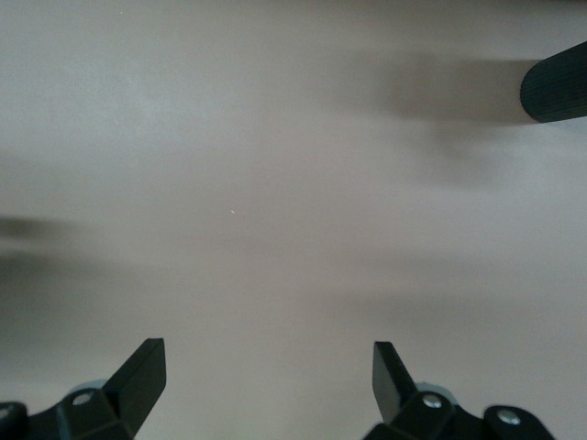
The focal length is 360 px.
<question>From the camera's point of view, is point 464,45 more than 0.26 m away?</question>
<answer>yes</answer>
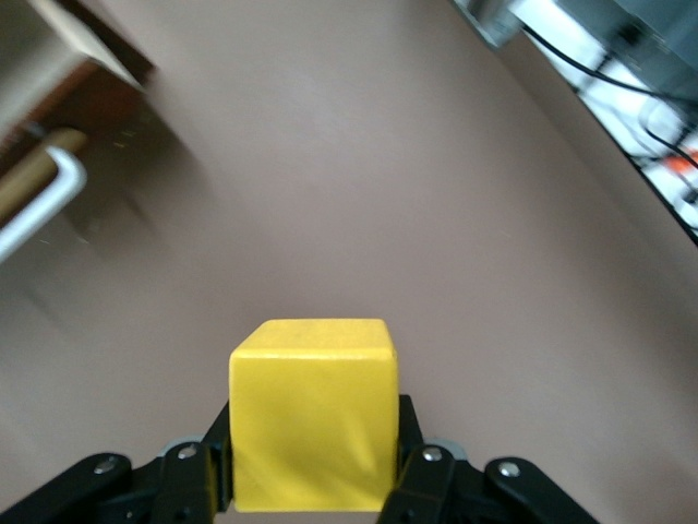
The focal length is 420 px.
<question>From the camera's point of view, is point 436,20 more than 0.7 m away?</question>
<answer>no</answer>
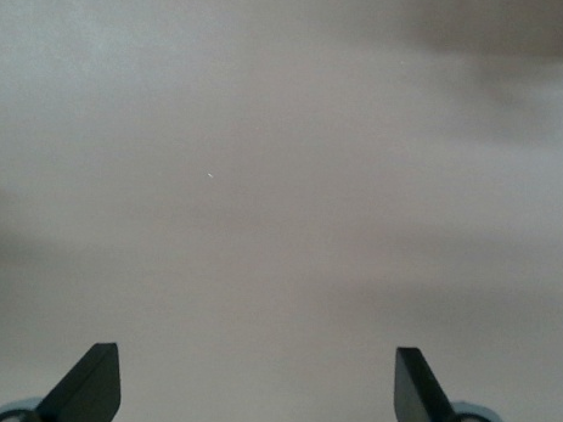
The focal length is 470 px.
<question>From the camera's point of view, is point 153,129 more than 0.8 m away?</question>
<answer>no</answer>
